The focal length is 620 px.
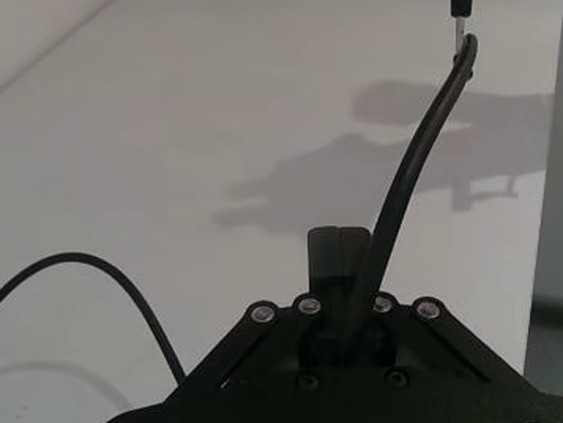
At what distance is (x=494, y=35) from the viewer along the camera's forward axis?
1.870 ft

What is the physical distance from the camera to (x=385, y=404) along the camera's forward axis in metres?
0.112

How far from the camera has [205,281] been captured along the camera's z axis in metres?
0.367

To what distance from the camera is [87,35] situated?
681 mm

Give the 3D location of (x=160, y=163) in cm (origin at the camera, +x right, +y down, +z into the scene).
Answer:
(-9.0, -3.6, 46.9)

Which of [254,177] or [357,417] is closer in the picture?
[357,417]

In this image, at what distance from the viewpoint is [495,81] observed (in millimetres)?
512

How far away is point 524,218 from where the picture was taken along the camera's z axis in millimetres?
384

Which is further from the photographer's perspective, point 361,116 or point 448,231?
point 361,116

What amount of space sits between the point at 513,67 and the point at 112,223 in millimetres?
356

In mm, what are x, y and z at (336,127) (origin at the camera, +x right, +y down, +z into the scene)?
(44, -67, 491)

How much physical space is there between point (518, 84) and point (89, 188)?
350mm

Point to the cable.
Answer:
(423,152)

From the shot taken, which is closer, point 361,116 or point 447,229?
point 447,229

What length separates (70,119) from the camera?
53.2 cm

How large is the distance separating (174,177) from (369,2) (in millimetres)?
348

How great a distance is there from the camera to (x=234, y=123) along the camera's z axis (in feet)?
1.668

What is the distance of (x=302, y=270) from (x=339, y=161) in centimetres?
11.6
